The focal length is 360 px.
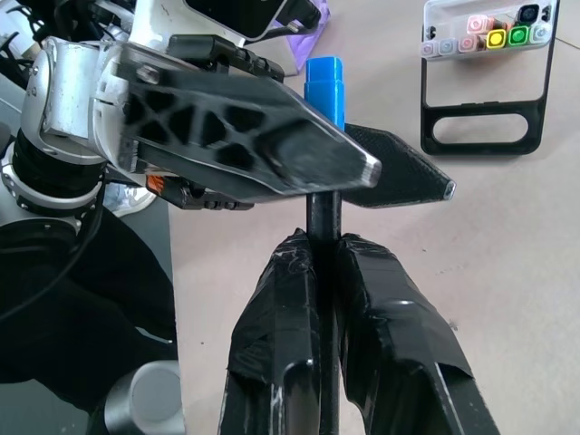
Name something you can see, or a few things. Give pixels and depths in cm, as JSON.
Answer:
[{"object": "pen holder", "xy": [485, 82], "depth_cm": 28.3}]

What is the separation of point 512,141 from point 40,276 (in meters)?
0.358

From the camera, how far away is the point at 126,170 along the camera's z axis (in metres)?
0.120

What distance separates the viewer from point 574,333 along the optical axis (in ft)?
0.574

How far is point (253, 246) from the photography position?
281 mm

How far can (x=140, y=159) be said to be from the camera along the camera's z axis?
0.110 metres

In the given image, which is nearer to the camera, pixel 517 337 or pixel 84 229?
pixel 517 337

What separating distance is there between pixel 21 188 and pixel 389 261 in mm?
254

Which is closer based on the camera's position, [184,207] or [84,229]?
[184,207]

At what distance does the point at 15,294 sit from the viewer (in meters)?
0.263

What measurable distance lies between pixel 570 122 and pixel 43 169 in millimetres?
352

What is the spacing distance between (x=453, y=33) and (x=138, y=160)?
21.7 cm

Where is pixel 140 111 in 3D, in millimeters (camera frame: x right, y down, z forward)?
(-40, -30, 98)

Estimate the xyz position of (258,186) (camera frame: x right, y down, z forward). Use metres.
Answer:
(-0.006, -0.008, 0.083)

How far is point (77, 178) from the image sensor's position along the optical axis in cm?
23.9

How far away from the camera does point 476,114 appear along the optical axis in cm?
23.5

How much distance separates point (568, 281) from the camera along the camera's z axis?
0.188 m
